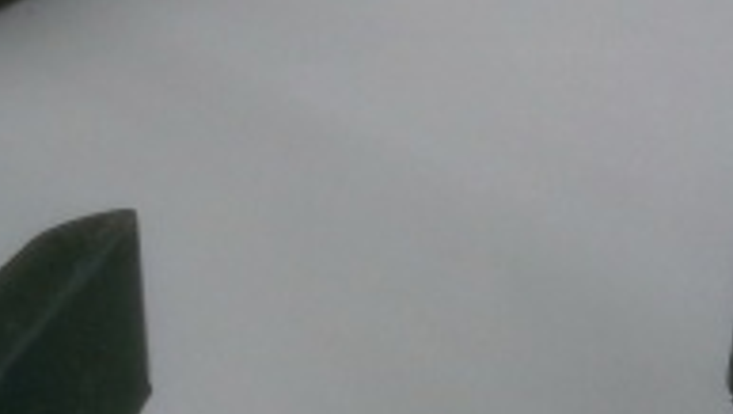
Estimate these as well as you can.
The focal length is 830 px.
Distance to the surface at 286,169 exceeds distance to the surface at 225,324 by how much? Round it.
approximately 2 inches
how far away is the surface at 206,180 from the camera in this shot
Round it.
approximately 11 inches
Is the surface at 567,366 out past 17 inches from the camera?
no
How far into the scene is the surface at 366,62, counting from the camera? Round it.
approximately 13 inches
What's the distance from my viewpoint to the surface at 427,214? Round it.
approximately 10 inches
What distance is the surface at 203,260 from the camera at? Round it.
approximately 10 inches
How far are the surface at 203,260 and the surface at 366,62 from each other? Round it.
approximately 4 inches
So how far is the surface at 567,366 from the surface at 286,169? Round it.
approximately 5 inches
